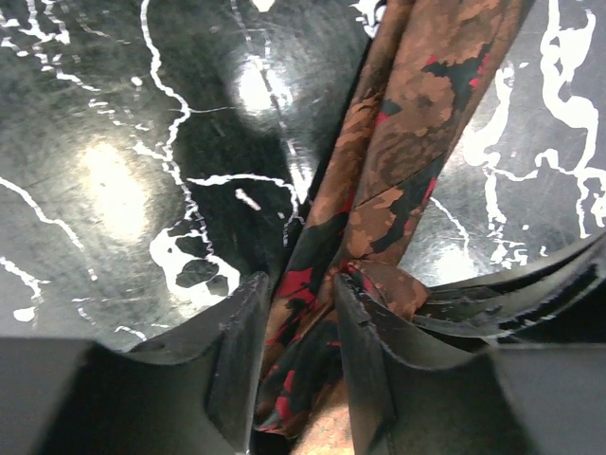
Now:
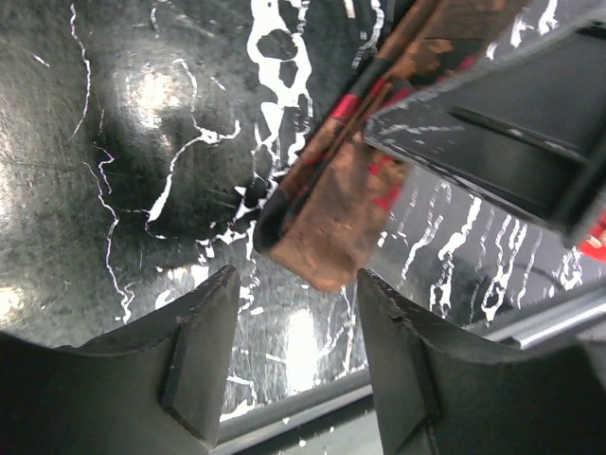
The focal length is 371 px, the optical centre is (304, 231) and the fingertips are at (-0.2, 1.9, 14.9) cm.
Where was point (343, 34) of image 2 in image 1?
[256, 228]
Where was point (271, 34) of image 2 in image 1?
[185, 269]
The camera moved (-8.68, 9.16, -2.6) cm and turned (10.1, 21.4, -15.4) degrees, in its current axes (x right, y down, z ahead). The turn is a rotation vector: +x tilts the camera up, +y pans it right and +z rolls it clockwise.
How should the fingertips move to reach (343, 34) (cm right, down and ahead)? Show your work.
Match in image 1: (256, 228)
Lens distortion: small
Corrected for the turn = (256, 228) rotated by (-10.1, -21.4, 15.4) degrees = (94, 263)
Parallax in x = 94 − 343 = -249 px
Pixels from centre = 94 − 304 = -210 px
Depth = (focal length × move right − pixels from centre × move ahead) / parallax = (371 × (-8.68) − (-210) × (-2.6)) / (-249) = (-3220.28 − 546) / (-249) = -3766.28 / (-249) = 15.1 cm
Right of the camera = (x − centre x) × depth / focal length = (343 − 304) × 15.1 / 371 = 1.6 cm
Down from the camera = (y − centre y) × depth / focal length = (34 − 231) × 15.1 / 371 = -8.0 cm
From the fingertips = (right, down, depth) − fingertips = (1.6, -8.0, 15.1) − (-0.2, 1.9, 14.9) = (1.8, -9.9, 0.2) cm
Between the fingers? no
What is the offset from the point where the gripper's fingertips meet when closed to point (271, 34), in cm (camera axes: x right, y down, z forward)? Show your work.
Match in image 1: (185, 269)
Lens distortion: small
Corrected for the turn = (185, 269) rotated by (-10.1, -21.4, 15.4) degrees = (-23, 290)
Parallax in x = -23 − 271 = -294 px
Pixels from centre = -23 − 304 = -327 px
Depth = (focal length × move right − pixels from centre × move ahead) / parallax = (371 × (-8.68) − (-327) × (-2.6)) / (-294) = (-3220.28 − 850.2) / (-294) = -4070.48 / (-294) = 13.8 cm
Right of the camera = (x − centre x) × depth / focal length = (271 − 304) × 13.8 / 371 = -1.2 cm
Down from the camera = (y − centre y) × depth / focal length = (34 − 231) × 13.8 / 371 = -7.3 cm
From the fingertips = (right, down, depth) − fingertips = (-1.2, -7.3, 13.8) − (-0.2, 1.9, 14.9) = (-1.0, -9.2, -1.1) cm
Between the fingers? no
